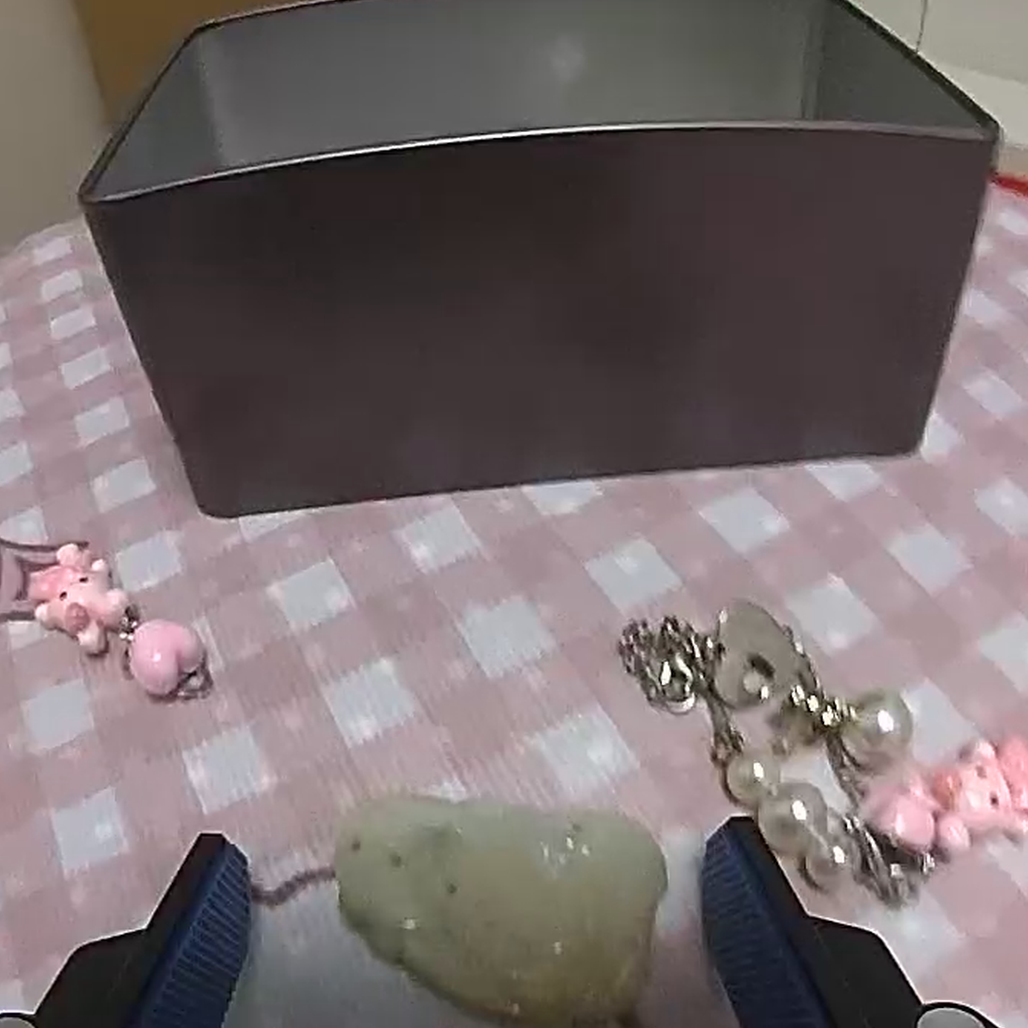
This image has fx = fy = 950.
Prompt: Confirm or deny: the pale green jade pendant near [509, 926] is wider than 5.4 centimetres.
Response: Nope.

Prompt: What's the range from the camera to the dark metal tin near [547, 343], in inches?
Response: 5.8 inches.

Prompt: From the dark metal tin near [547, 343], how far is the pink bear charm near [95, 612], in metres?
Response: 0.090 metres.

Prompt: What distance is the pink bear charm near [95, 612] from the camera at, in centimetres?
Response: 15.9 centimetres.

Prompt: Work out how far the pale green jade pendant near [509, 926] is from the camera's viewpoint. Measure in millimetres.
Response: 115 millimetres.

